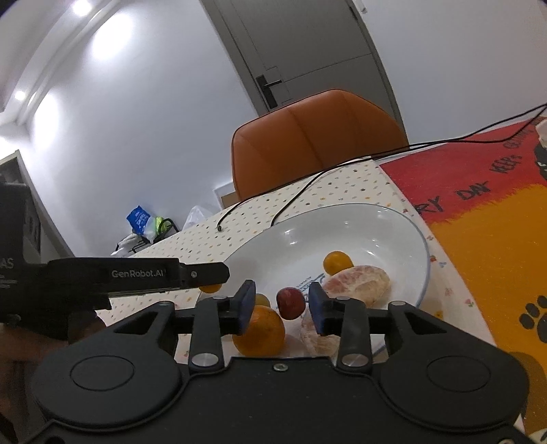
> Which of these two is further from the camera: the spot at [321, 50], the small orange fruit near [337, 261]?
Looks like the spot at [321, 50].
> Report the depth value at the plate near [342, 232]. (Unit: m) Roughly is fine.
0.25 m or so.
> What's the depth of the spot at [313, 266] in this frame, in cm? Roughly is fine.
Maybe 25 cm.
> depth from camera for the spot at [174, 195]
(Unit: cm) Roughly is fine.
180 cm, roughly.
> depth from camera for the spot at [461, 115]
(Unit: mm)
Approximately 790 mm.
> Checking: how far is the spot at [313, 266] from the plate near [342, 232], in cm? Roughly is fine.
Close to 4 cm.
